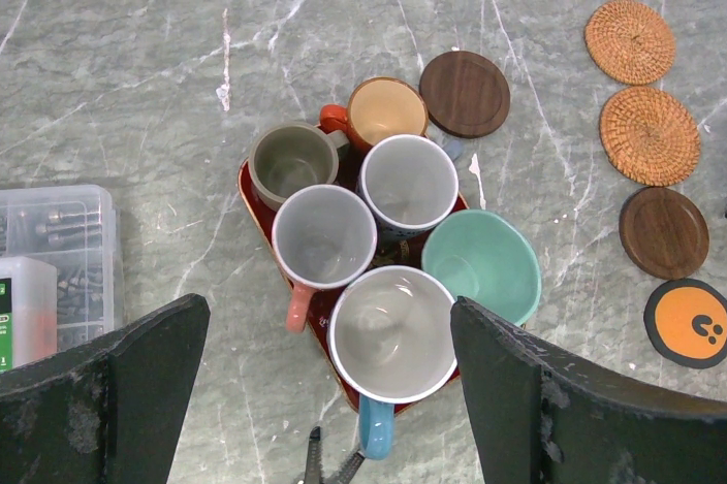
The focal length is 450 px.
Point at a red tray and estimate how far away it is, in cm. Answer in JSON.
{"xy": [402, 255], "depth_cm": 38.3}
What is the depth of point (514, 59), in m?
0.445
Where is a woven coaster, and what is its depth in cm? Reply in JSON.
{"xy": [651, 141], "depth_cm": 44.0}
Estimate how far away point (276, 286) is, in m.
0.370
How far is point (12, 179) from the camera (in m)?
0.361
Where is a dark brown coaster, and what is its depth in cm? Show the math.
Location: (463, 83)
Opposite edges: (449, 52), (483, 135)
Size in the image = √((483 - 449)² + (135 - 52)²) = 90 px
Real size ≈ 8.9 cm
Depth = focal length · real size / size in the image = 450 · 8.9 / 90 = 44.5 cm
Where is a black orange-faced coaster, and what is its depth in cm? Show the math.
Location: (688, 312)
Opposite edges: (690, 279), (690, 366)
Size in the image = 366 - 279 = 87 px
Real size ≈ 8.1 cm
Depth = focal length · real size / size in the image = 450 · 8.1 / 87 = 41.9 cm
